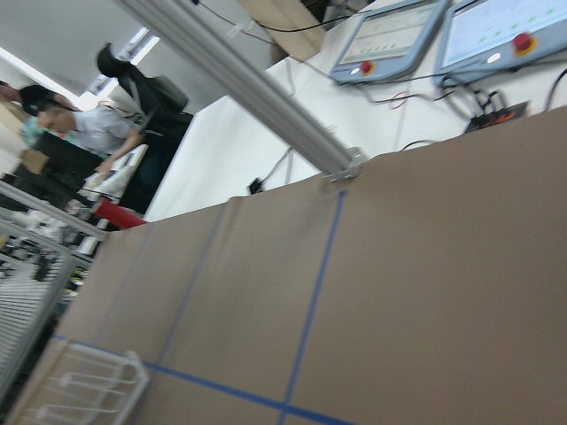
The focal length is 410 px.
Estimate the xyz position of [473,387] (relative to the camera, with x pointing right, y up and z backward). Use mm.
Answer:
(199, -185, -428)

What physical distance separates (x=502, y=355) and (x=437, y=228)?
0.182 meters

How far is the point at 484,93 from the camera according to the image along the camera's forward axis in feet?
2.371

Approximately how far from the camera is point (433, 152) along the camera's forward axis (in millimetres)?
620

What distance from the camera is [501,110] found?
0.660 m

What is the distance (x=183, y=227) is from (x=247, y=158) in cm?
31.5

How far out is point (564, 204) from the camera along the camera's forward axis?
443 mm

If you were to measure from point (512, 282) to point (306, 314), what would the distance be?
0.321 meters

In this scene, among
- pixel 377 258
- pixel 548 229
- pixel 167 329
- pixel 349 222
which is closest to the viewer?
pixel 548 229

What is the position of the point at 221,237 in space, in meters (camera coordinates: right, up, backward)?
(-0.157, -0.067, -1.023)

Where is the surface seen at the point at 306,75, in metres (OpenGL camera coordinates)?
(0.073, 0.443, -1.335)

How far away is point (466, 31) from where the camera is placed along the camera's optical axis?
0.820m

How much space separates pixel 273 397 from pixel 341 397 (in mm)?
138

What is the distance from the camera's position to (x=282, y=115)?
62.0cm

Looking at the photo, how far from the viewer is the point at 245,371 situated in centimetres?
71.4

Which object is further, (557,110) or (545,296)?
(557,110)

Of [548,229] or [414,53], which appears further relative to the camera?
[414,53]

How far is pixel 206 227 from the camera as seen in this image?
3.668 ft

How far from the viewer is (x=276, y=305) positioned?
734 mm

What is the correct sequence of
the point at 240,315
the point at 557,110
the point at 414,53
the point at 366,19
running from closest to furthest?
the point at 557,110 < the point at 240,315 < the point at 414,53 < the point at 366,19

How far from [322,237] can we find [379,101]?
1.405 ft

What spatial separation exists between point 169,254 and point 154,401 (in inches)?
17.82

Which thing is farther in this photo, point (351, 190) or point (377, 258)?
point (351, 190)
